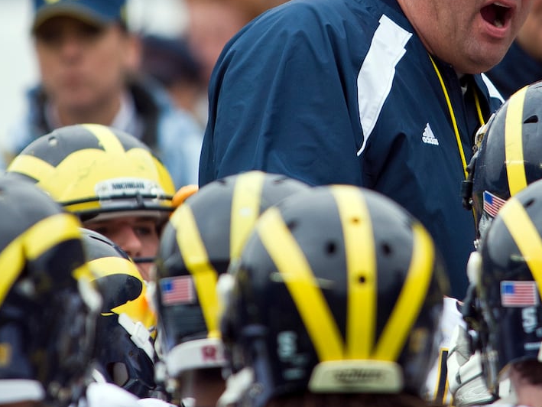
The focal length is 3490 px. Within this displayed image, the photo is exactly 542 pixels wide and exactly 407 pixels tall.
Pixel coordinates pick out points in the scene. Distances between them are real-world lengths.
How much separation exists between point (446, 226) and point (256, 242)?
3.39 m

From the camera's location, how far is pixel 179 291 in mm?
7649

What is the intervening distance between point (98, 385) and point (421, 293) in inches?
61.1

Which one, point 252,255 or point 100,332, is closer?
point 252,255

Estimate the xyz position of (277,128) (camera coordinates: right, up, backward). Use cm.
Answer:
(2, 21, -996)

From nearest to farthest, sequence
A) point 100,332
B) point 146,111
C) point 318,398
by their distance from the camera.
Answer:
point 318,398 → point 100,332 → point 146,111

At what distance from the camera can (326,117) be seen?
1002cm

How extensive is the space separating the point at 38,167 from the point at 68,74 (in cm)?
518

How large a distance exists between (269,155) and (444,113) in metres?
1.08

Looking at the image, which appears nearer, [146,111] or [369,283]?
[369,283]

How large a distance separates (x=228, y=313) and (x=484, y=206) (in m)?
2.68

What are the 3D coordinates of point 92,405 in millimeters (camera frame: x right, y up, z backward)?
(-403, -456, -7924)

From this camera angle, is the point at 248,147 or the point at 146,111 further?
the point at 146,111

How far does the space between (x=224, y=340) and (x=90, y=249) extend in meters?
3.26

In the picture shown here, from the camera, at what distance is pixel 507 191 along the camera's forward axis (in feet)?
30.9

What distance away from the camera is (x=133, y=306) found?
32.7 feet

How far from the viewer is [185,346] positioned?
758cm

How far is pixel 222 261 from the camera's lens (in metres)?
7.73

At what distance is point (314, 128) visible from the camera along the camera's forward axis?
32.6 feet

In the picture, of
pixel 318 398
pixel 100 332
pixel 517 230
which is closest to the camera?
pixel 318 398

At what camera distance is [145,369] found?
969 centimetres

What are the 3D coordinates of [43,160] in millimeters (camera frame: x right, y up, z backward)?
(-751, 143, -11531)

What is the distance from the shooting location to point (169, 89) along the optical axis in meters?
20.5
